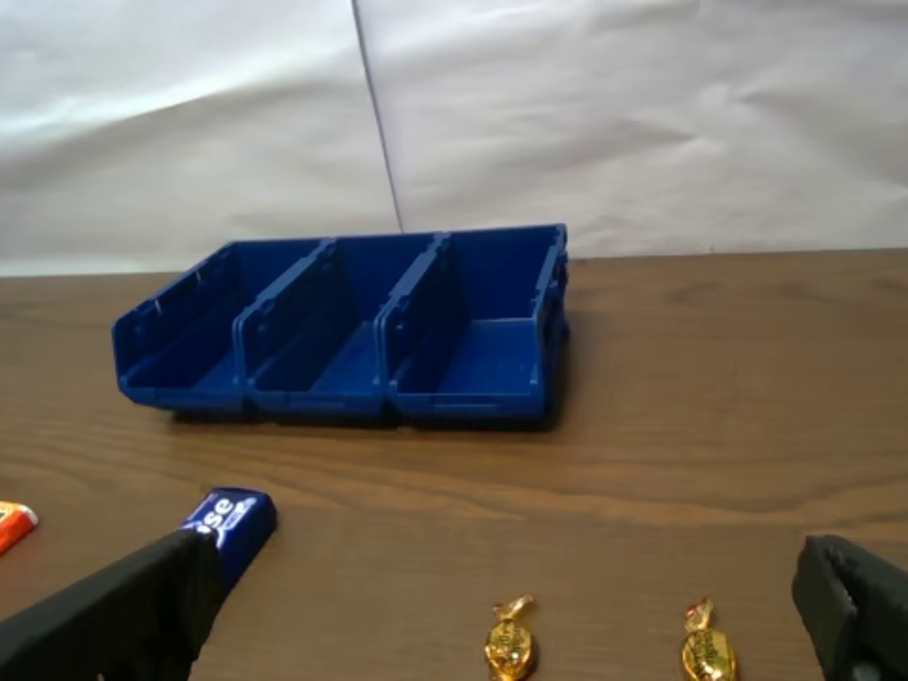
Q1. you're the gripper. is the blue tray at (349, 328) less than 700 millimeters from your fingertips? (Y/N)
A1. Y

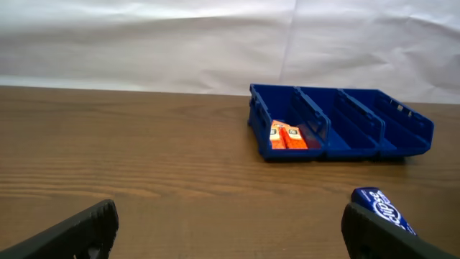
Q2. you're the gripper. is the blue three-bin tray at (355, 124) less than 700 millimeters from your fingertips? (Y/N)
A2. Y

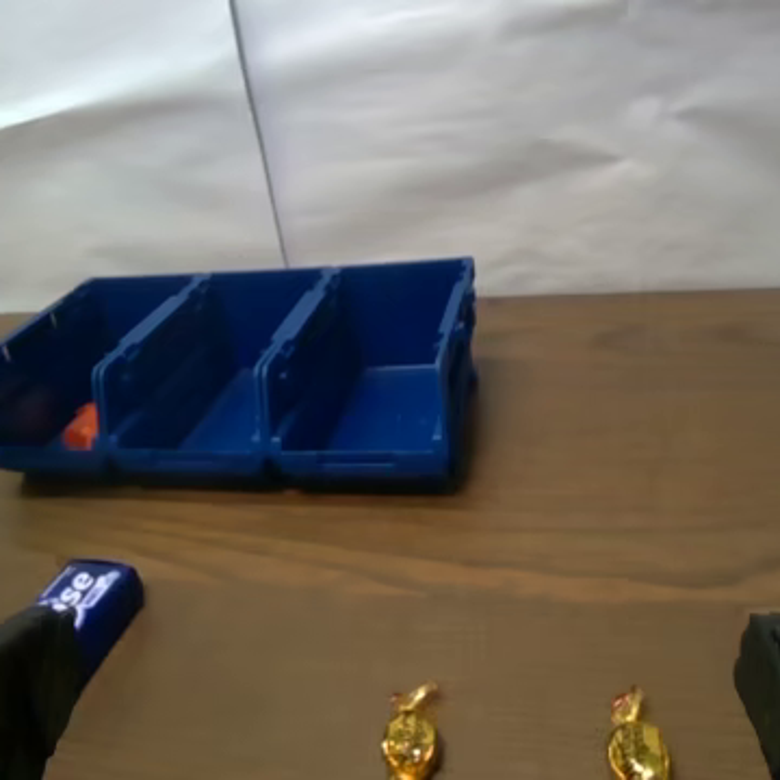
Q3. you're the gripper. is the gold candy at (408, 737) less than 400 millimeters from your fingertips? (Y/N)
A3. Y

